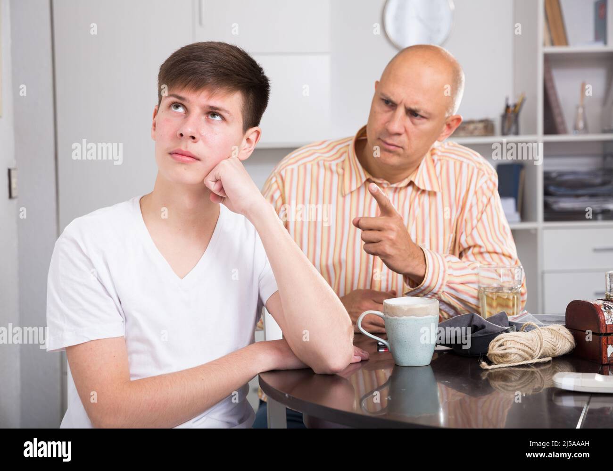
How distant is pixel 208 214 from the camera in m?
1.31

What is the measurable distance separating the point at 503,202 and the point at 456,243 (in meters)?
1.24

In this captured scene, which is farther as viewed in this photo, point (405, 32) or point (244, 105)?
point (405, 32)

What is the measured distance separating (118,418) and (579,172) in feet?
8.85

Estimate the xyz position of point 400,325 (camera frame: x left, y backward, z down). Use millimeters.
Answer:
(-164, -1076, 157)

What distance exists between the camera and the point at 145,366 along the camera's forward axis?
1178 mm

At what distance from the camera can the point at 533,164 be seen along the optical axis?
9.78ft

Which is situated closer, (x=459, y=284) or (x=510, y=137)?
(x=459, y=284)

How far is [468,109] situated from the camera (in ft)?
10.5

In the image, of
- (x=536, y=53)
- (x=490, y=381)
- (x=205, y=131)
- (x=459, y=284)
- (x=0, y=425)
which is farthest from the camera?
(x=536, y=53)

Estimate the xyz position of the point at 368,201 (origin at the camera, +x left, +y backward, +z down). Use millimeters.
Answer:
(-188, -1861, -102)

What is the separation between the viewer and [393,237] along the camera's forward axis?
1.41 m

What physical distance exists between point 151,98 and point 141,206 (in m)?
1.57

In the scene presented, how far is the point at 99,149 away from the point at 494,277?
198cm

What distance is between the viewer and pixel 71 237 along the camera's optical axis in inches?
45.0

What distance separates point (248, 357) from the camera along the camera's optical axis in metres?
1.12

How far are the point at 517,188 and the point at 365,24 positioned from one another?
1126 mm

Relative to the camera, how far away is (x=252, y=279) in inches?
51.8

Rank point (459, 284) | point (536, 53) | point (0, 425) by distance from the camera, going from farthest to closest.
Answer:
point (536, 53) > point (0, 425) > point (459, 284)

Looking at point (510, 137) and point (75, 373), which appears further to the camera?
point (510, 137)

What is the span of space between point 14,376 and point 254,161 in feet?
4.68

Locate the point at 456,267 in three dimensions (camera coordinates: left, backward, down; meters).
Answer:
(-0.38, -1.55, 0.08)

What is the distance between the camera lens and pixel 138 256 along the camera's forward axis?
3.90ft
